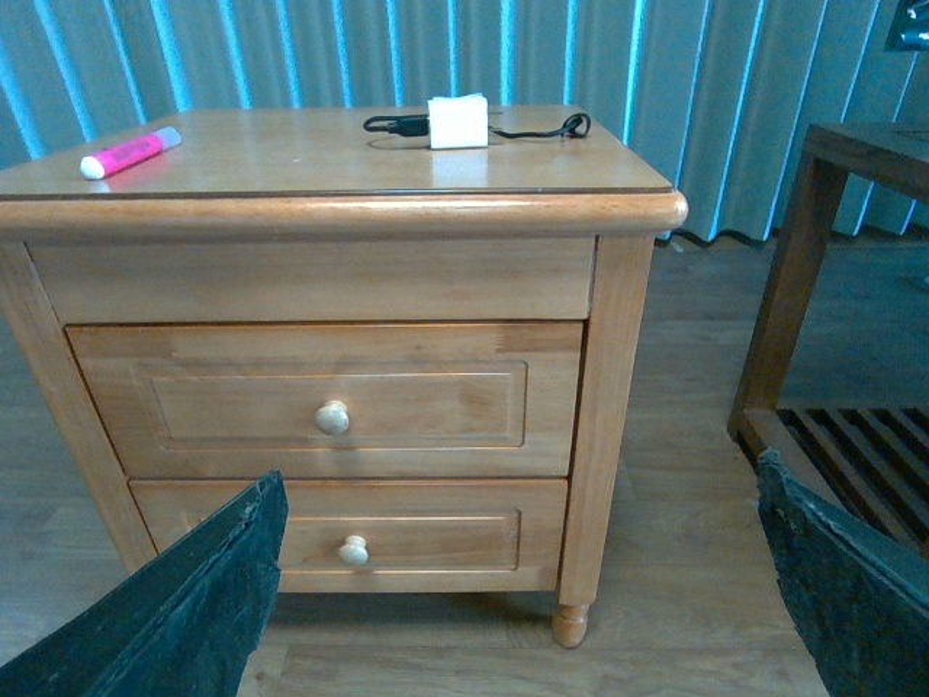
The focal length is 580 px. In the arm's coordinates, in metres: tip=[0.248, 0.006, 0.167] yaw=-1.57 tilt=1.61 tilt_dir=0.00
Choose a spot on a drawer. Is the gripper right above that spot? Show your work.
Drawer: pixel (437, 400)
Spot straight below the gripper: below the picture
Error right in the picture ≈ -0.034 m
Error up in the picture ≈ 0.292 m
Picture right, in the arm's axes = (cos(yaw), sin(yaw)) = (cos(-1.57), sin(-1.57)) = (0.001, -1.000)
Picture up, in the arm's axes = (-sin(yaw), cos(yaw)) = (1.000, 0.001)
Move = error right × picture right + error up × picture up = -0.034 × (0.001, -1.000) + 0.292 × (1.000, 0.001) = (0.292, 0.034) m
Target = tip + move = (0.248, 0.006) + (0.292, 0.034) = (0.540, 0.040) m
Distance to move = √(0.292² + 0.034²) = 0.294 m
Lined up (within 0.02 m)? 0.294 ≥ 0.02, so no
